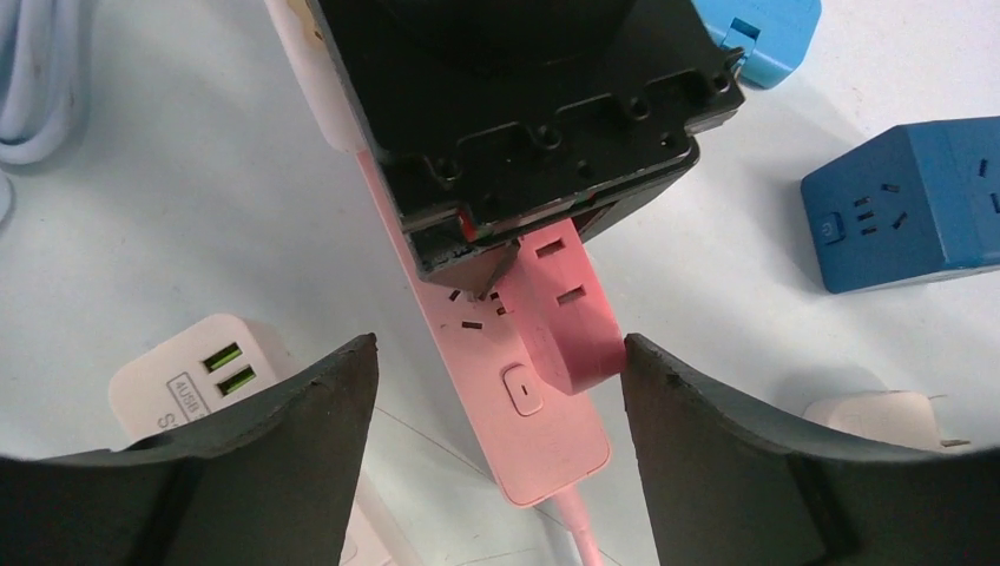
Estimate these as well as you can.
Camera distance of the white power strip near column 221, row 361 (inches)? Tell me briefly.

I'd estimate 6.9 inches.

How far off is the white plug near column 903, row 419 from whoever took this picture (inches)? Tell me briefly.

Approximately 8.5 inches.

